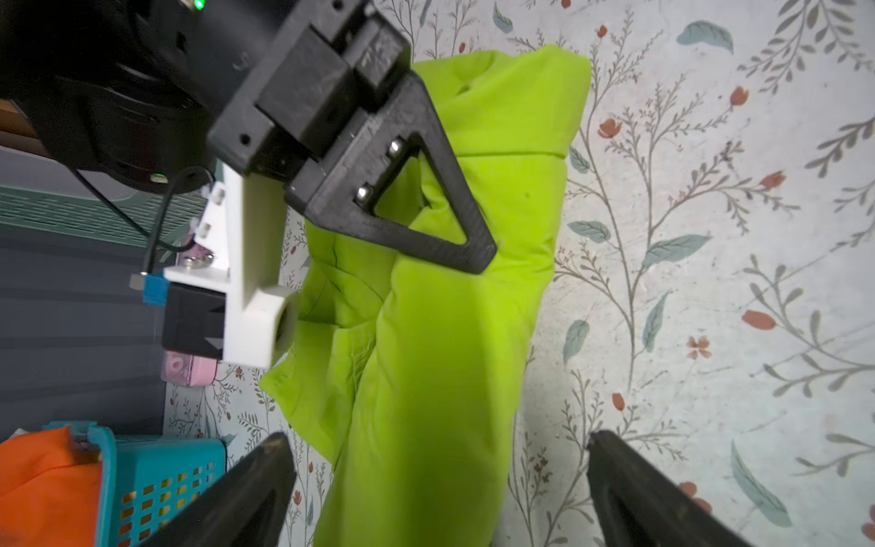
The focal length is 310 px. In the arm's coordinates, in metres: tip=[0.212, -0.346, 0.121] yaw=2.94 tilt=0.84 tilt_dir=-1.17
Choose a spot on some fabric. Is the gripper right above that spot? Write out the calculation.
Fabric: at (396, 384)
Going straight down, the gripper lands at: (488, 417)
Error right in the image ≈ -0.036 m
Error up in the image ≈ 0.011 m
Image right, in the arm's axes = (cos(yaw), sin(yaw)) = (cos(2.94), sin(2.94)) = (-0.980, 0.200)
Image up, in the arm's axes = (-sin(yaw), cos(yaw)) = (-0.200, -0.980)
Move = error right × image right + error up × image up = -0.036 × (-0.980, 0.200) + 0.011 × (-0.200, -0.980) = (0.033, -0.018) m
New position = tip + move = (0.212, -0.346) + (0.033, -0.018) = (0.245, -0.364) m
Length of the move = √(0.033² + (-0.018)²) = 0.038 m
Lined up (within 0.02 m)? 0.038 ≥ 0.02, so no
